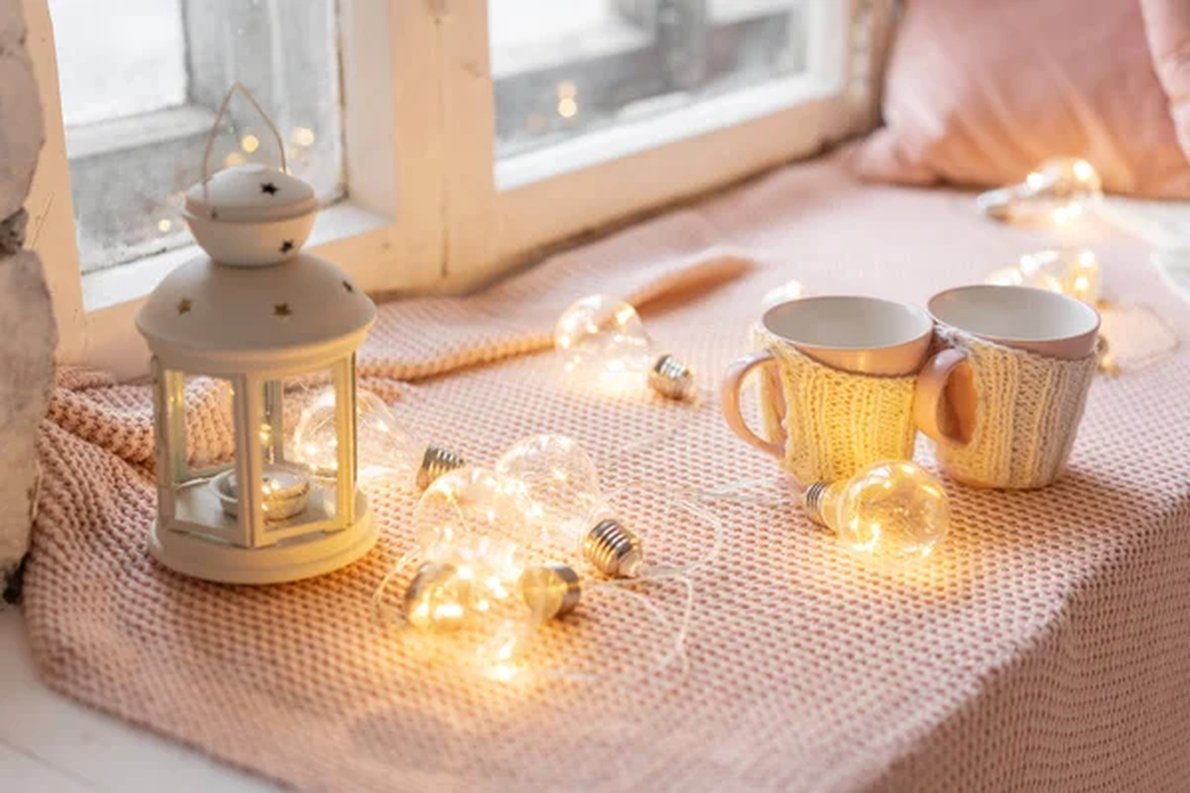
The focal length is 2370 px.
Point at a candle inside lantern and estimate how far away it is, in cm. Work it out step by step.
Location: (272, 492)
Opposite edges: (215, 490), (308, 492)
Span in pixels = √((308 − 215)² + (492 − 490)²) = 93 px
Physical span ≈ 4.8 cm
Depth = focal length × physical span / span in pixels = 2370 × 4.8 / 93 = 122.3 cm
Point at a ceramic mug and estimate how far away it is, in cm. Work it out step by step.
Location: (839, 385)
Opposite edges: (752, 445), (925, 312)
Span in pixels = √((925 − 752)² + (445 − 312)²) = 218 px
Physical span ≈ 11.5 cm
Depth = focal length × physical span / span in pixels = 2370 × 11.5 / 218 = 125.0 cm
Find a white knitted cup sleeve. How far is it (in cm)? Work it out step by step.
Location: (832, 415)
Opposite edges: (760, 383), (911, 449)
Span in pixels = √((911 − 760)² + (449 − 383)²) = 165 px
Physical span ≈ 8.7 cm
Depth = focal length × physical span / span in pixels = 2370 × 8.7 / 165 = 125.0 cm
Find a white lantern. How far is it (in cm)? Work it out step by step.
Location: (252, 363)
Opposite edges: (248, 165), (256, 581)
Span in pixels = √((256 − 248)² + (581 − 165)²) = 416 px
Physical span ≈ 20.3 cm
Depth = focal length × physical span / span in pixels = 2370 × 20.3 / 416 = 115.7 cm
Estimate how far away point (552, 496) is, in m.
1.247
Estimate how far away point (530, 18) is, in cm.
174.6
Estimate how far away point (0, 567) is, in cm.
118.1
